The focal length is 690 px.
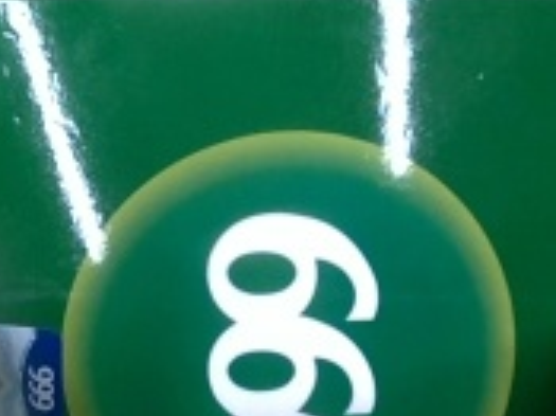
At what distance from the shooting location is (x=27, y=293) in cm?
7.9

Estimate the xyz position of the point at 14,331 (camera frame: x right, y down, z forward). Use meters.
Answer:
(-0.032, 0.015, 0.080)

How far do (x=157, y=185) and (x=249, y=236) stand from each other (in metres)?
0.012

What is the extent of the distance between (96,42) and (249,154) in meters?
0.021

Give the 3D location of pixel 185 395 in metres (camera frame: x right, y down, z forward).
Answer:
(-0.011, 0.022, 0.080)

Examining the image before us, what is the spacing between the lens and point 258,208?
0.079 metres

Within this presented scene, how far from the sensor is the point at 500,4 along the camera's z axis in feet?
0.263

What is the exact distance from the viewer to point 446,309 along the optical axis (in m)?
0.082

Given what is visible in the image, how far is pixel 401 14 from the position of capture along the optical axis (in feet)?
0.260

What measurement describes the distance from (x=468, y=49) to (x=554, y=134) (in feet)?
0.047

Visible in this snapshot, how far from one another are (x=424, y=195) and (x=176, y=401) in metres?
0.038

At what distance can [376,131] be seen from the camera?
3.15 inches

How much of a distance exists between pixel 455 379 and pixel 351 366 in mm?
13

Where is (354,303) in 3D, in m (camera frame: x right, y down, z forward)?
(0.009, 0.011, 0.081)

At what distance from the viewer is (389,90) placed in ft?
0.262

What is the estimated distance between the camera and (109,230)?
0.079 meters

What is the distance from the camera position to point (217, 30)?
7.8 centimetres
